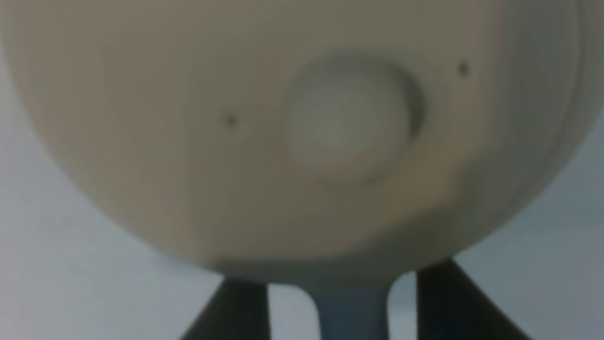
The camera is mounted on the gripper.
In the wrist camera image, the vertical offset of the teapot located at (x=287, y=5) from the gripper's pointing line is 5.2 cm up.
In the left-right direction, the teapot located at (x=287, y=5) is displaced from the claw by 0.6 cm to the left.
